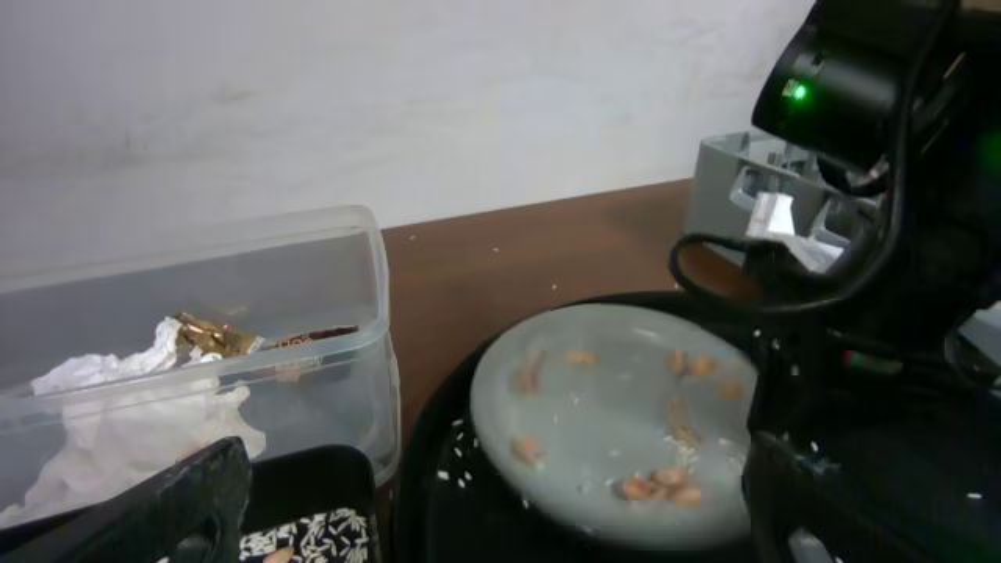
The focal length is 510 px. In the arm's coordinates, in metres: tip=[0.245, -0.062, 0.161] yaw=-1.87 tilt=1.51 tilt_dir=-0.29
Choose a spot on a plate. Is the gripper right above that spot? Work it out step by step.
Plate: pixel (626, 415)
Where the gripper would land: below the picture
Offset right in the picture: about 0.073 m
Offset up in the picture: about 0.172 m
Picture right, in the arm's axes = (cos(yaw), sin(yaw)) = (cos(-1.87), sin(-1.87)) = (-0.295, -0.956)
Picture up, in the arm's axes = (-sin(yaw), cos(yaw)) = (0.956, -0.295)
Move = offset right * picture right + offset up * picture up = 0.073 * (-0.295, -0.956) + 0.172 * (0.956, -0.295) = (0.143, -0.121) m
Target = tip + move = (0.245, -0.062) + (0.143, -0.121) = (0.388, -0.183) m
Length of the move = sqrt(0.143^2 + (-0.121)^2) = 0.187 m
Lined up (within 0.02 m)? 0.187 >= 0.02, so no
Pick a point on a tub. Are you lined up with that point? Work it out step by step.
Tub: pixel (315, 327)
Where the gripper would land: below the picture
Offset right in the picture: about -0.166 m
Offset up in the picture: about 0.290 m
Picture right, in the arm's axes = (cos(yaw), sin(yaw)) = (cos(-1.87), sin(-1.87)) = (-0.295, -0.956)
Picture up, in the arm's axes = (-sin(yaw), cos(yaw)) = (0.956, -0.295)
Move = offset right * picture right + offset up * picture up = -0.166 * (-0.295, -0.956) + 0.290 * (0.956, -0.295) = (0.326, 0.073) m
Target = tip + move = (0.245, -0.062) + (0.326, 0.073) = (0.571, 0.011) m
Length of the move = sqrt(0.326^2 + 0.073^2) = 0.334 m
Lined up (within 0.02 m)? 0.334 >= 0.02, so no
